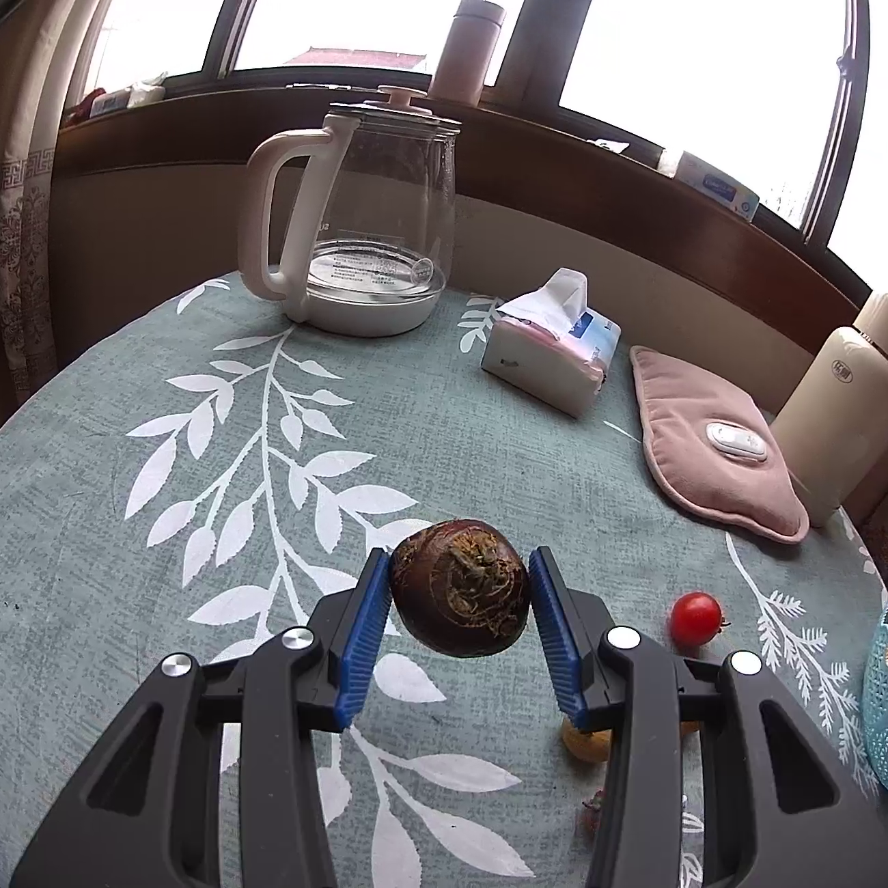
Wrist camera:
To pass between the red cherry tomato located at (697, 615) and the dark brown round fruit located at (458, 584) without going around either, which side of the dark brown round fruit located at (458, 584) should the fingers skim past, left or right?
(A) left
(B) right
B
After setting the jaws for the red cherry tomato located at (697, 615) and then reaching for the tissue pack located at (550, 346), is the jaw gap too narrow or too wide?
(A) too wide
(B) too narrow
B
To make the red cherry tomato located at (697, 615) as far from the camera as the tissue pack, which way would the red cherry tomato located at (697, 615) need to move, toward the camera or away from the camera?
(A) toward the camera
(B) away from the camera
B
Taking the top-left corner as the origin, which would have the maximum y pixel coordinate, the tissue pack or the red cherry tomato located at (697, 615)?
(A) the tissue pack
(B) the red cherry tomato
B
With zero at the image's left edge, would a horizontal ruler reading at the red cherry tomato located at (697, 615) exceed one at the tissue pack?
(A) no
(B) yes
B
Which would use up more space in a suitcase: the dark brown round fruit located at (458, 584) or the tissue pack?
(A) the dark brown round fruit
(B) the tissue pack
B
